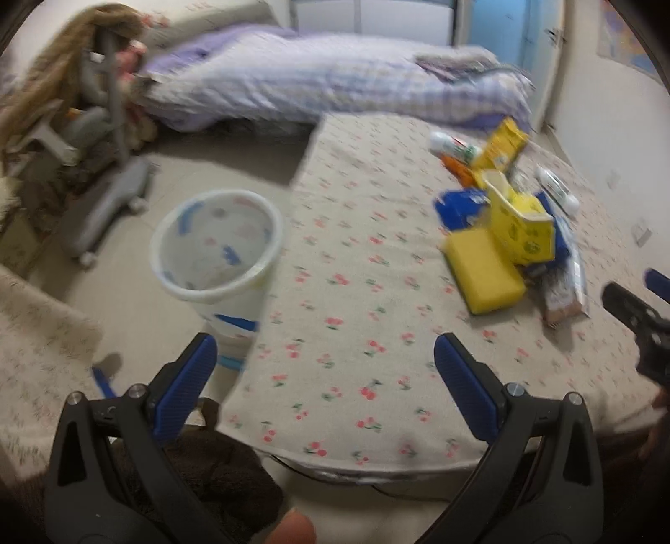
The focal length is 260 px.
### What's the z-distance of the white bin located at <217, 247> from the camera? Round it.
roughly 44 cm

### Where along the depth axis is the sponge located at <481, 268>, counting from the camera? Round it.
roughly 21 cm

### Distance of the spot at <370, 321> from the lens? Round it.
roughly 22 cm

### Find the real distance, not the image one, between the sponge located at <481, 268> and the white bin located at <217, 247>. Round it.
roughly 41 cm

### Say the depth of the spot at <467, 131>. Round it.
roughly 46 cm

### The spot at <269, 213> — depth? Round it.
roughly 34 cm

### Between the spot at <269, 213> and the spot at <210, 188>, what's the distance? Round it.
roughly 68 cm

